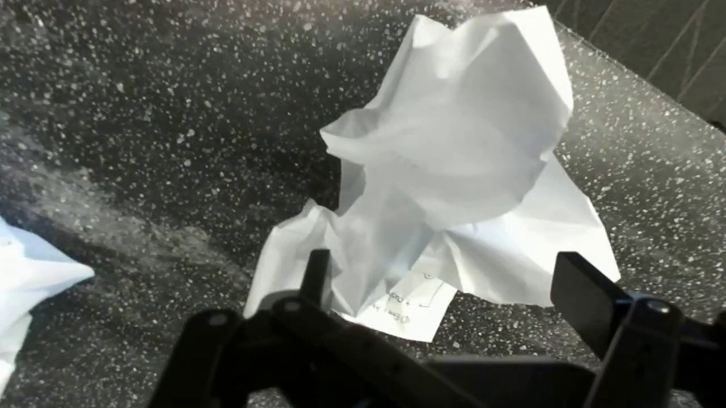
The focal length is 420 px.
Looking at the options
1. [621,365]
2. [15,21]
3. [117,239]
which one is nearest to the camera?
[621,365]

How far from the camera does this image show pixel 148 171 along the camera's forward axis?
231 millimetres

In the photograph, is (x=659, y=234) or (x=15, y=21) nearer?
(x=15, y=21)

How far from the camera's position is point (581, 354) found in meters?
0.29

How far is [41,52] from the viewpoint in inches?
8.14

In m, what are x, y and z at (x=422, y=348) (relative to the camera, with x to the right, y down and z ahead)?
(0.040, 0.098, 0.286)

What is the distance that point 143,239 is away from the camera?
0.24 m

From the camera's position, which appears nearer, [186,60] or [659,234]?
[186,60]

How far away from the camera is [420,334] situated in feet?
0.91

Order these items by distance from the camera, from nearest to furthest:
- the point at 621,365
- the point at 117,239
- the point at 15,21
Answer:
the point at 621,365, the point at 15,21, the point at 117,239

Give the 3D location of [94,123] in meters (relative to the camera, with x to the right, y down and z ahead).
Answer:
(-0.143, -0.044, 0.220)

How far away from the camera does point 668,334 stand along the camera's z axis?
0.316 feet

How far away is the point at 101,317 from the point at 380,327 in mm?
177

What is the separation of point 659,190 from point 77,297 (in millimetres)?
361

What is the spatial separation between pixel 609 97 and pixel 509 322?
15.3cm

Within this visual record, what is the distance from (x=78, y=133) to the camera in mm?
221

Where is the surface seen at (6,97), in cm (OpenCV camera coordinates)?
(-18.4, -5.6, 21.4)

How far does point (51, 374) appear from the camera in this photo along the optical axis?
28.0 cm

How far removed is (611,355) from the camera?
0.09m

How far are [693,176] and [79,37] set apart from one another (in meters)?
0.34

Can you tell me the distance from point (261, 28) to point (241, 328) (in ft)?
0.51

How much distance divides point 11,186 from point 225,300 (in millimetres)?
132
